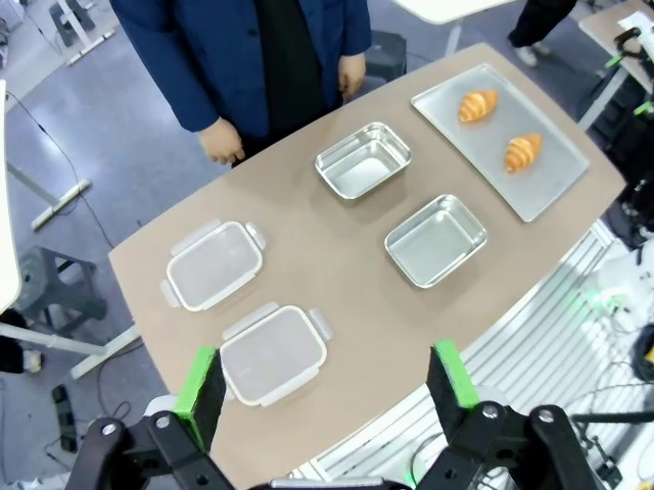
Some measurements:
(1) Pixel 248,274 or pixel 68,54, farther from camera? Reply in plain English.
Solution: Looks like pixel 68,54.
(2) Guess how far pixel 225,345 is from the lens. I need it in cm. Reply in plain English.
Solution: Around 66.9 cm.
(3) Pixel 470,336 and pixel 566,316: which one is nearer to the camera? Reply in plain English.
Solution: That's pixel 470,336.
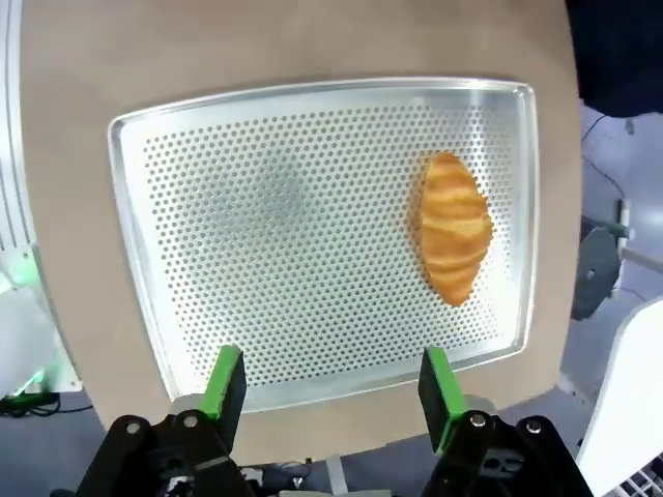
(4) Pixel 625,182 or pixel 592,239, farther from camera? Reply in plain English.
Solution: Looks like pixel 625,182.
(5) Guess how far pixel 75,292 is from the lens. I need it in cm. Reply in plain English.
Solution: Around 31.5 cm.
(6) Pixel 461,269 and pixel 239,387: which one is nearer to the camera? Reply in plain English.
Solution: That's pixel 239,387.
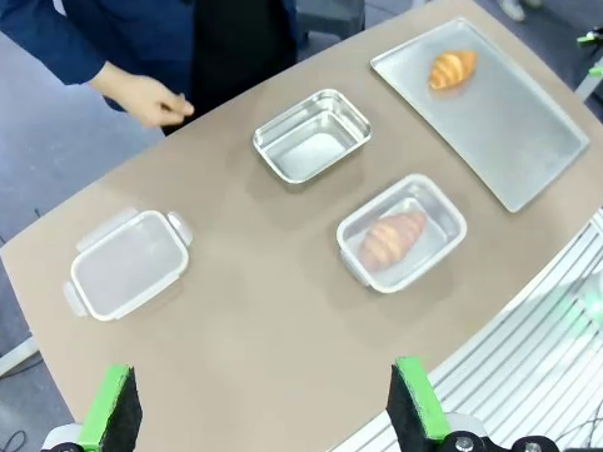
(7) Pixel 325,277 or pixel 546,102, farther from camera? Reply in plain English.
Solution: Looks like pixel 546,102.
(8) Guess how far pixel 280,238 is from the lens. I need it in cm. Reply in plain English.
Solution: Around 73.4 cm.
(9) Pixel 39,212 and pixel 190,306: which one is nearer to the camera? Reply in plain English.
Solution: That's pixel 190,306.
